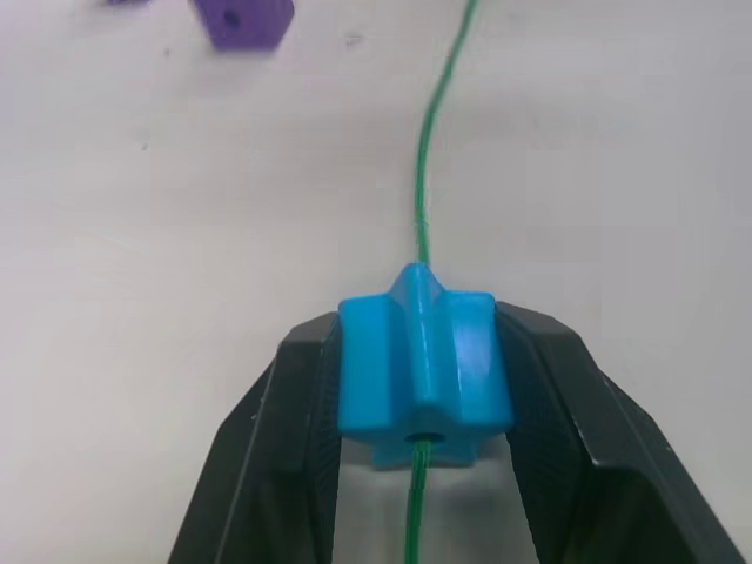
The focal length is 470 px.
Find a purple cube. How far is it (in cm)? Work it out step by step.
Pixel: (239, 24)
Edges: (205, 25), (288, 25)
Apparent size = 288 - 205 = 83 px
Actual size ≈ 3.3 cm
Distance from the camera = focal length · actual size / apparent size = 470 · 3.3 / 83 = 18.7 cm
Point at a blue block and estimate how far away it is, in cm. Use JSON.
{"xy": [421, 375], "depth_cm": 7.6}
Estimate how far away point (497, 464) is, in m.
0.094
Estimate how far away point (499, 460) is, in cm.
9.4
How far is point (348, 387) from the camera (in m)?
0.083
